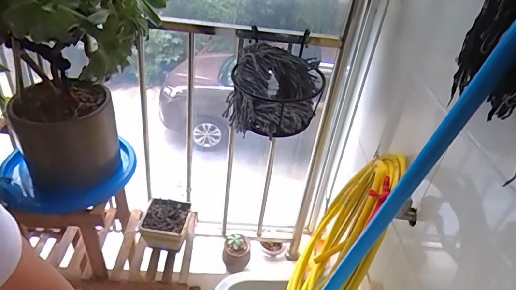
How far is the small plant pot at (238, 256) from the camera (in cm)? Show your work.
Edge pixels: (236, 234), (236, 272)
True span ≈ 13.5 cm
Apparent span = 272 - 234 = 38 px
Focal length ≈ 380 px
Depth = focal length · true span / apparent span = 380 · 13.5 / 38 = 135.0 cm
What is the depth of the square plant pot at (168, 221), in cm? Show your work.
Edge pixels: (171, 199), (156, 248)
True span ≈ 14.0 cm
Apparent span = √((171 - 156)² + (248 - 199)²) = 51 px
Depth = focal length · true span / apparent span = 380 · 14.0 / 51 = 104.3 cm
